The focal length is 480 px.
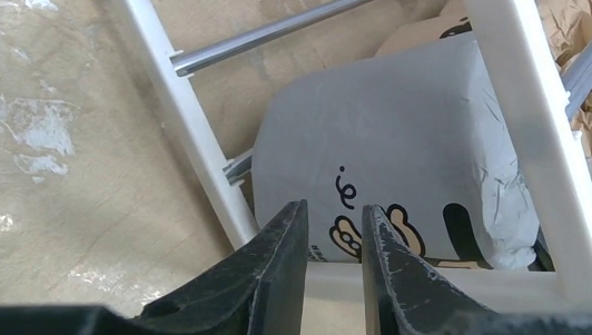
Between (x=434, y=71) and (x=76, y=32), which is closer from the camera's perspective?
(x=434, y=71)

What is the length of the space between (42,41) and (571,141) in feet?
0.722

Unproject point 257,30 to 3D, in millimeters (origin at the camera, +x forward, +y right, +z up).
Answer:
(273, -21, 78)

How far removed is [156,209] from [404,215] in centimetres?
13.0

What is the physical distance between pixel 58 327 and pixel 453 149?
0.148 m

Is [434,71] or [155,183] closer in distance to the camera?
[434,71]

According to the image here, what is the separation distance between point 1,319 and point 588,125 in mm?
298

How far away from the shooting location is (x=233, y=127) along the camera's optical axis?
284mm

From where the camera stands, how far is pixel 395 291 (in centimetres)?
8.0

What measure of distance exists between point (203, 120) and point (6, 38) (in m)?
0.088

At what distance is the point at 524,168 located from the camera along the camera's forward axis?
0.124 m

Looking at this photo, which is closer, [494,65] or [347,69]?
[494,65]

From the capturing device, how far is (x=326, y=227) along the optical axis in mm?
212

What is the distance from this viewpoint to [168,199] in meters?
0.257

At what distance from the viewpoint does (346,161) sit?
0.196 meters

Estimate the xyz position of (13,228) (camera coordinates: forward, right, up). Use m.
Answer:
(0.215, -0.115, -0.024)

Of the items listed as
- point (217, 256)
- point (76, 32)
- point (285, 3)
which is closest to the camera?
point (76, 32)

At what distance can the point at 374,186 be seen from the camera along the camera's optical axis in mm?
189

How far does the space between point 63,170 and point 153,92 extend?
57 millimetres

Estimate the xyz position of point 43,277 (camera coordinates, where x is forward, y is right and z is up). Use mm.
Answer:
(221, -105, -46)

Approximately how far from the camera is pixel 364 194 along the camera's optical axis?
193 mm

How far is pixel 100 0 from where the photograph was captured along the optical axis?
0.797 ft

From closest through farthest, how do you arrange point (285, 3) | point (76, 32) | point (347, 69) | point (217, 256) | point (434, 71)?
point (434, 71) < point (347, 69) < point (76, 32) < point (217, 256) < point (285, 3)
